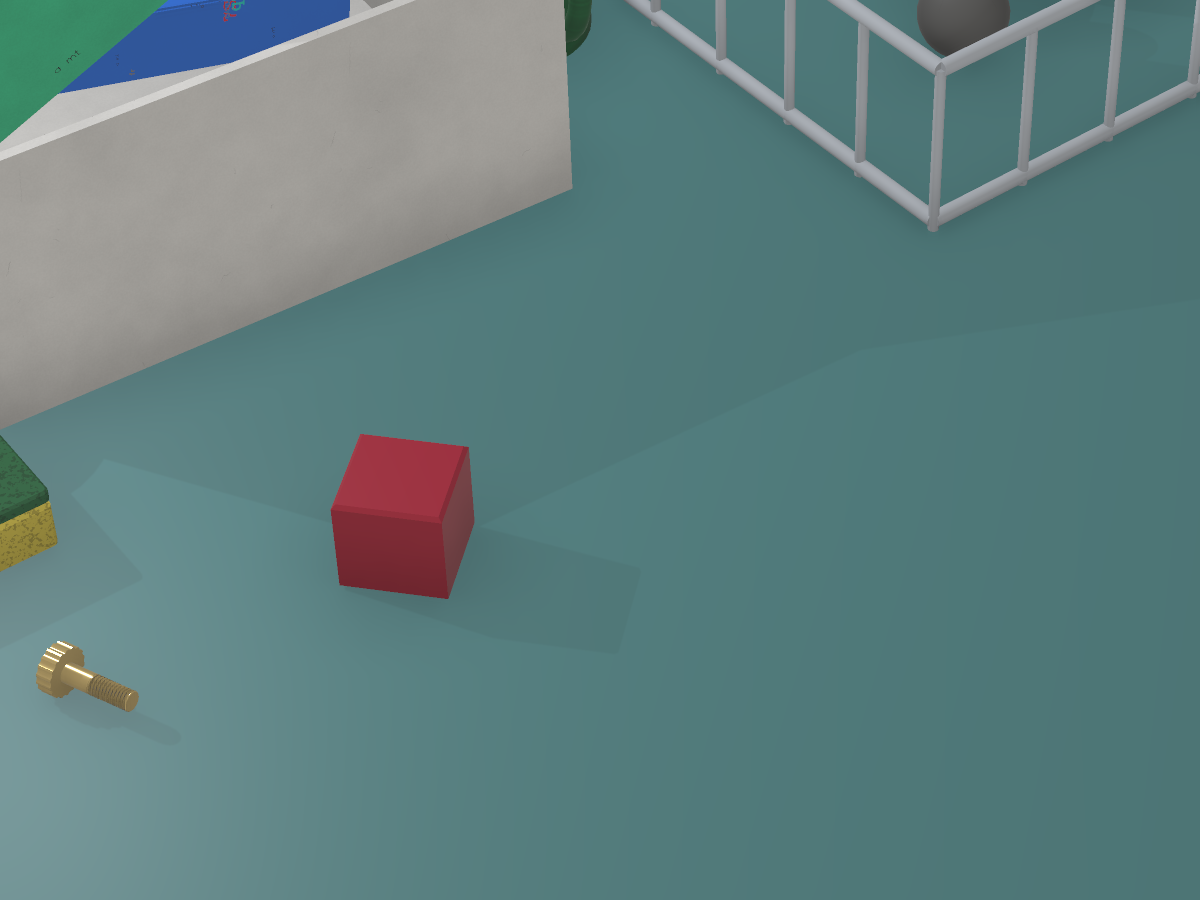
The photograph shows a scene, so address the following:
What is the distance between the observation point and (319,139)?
1.255 m

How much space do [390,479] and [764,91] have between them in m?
0.309

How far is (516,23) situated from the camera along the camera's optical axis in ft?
4.194

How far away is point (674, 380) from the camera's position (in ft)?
4.127

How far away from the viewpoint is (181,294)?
1.261 meters

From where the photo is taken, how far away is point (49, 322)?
123.2 cm

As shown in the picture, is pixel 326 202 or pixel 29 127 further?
pixel 29 127

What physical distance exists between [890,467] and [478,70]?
0.753 feet

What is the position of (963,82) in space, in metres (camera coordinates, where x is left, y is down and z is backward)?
(-0.155, -0.157, -1.395)

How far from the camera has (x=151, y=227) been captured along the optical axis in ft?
4.046

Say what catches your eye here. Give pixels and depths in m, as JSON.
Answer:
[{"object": "bolt", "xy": [72, 674], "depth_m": 1.134}]

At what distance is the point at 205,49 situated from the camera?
135.4 cm

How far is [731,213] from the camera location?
133.3 cm

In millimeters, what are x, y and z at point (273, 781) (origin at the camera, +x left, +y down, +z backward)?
(111, 113, -1111)

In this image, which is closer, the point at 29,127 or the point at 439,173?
the point at 439,173

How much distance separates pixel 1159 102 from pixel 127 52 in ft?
1.409

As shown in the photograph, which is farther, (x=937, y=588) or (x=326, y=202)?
(x=326, y=202)

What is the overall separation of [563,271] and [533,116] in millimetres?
64
